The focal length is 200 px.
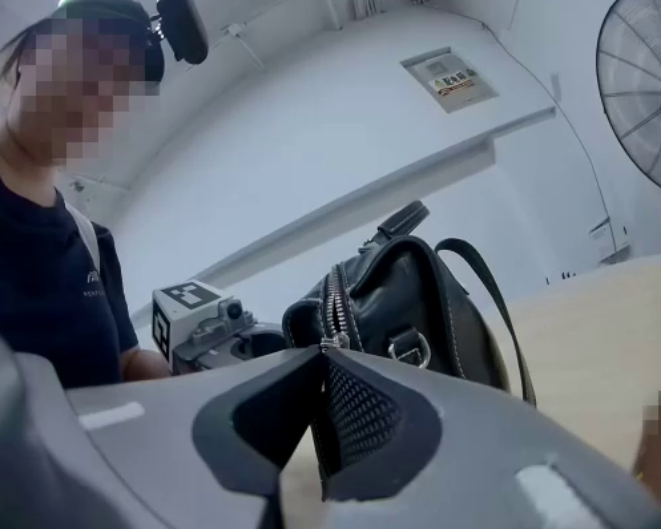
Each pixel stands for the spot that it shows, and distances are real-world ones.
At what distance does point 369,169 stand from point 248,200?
784 mm

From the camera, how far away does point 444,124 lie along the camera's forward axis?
0.899 metres

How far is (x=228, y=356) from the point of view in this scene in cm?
15.6

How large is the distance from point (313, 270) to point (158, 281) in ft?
4.751

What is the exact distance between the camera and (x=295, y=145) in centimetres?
113.5

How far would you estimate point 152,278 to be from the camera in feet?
4.882

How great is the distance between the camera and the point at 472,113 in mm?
849

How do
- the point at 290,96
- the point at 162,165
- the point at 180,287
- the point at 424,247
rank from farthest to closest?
the point at 162,165
the point at 290,96
the point at 180,287
the point at 424,247

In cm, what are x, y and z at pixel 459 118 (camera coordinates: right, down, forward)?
(75.2, -82.4, 87.3)

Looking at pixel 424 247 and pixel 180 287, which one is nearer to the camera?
pixel 424 247

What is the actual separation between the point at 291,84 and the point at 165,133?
4.797 feet

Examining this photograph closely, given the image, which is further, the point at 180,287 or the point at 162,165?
the point at 162,165

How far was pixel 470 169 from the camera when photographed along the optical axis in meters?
0.986

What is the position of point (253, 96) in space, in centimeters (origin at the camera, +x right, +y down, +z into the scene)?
(-63.1, -137.7, 126.6)

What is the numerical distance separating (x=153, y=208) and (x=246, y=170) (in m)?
1.221

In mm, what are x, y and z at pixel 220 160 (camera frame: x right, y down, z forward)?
(-853, -800, 1308)

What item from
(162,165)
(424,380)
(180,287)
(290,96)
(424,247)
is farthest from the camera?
(162,165)

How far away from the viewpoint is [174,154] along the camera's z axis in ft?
4.915

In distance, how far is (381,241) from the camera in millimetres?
153

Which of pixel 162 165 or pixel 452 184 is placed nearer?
pixel 452 184

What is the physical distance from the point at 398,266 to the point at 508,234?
1287mm

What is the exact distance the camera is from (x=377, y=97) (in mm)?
1005

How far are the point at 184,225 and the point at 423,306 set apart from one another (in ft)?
5.906
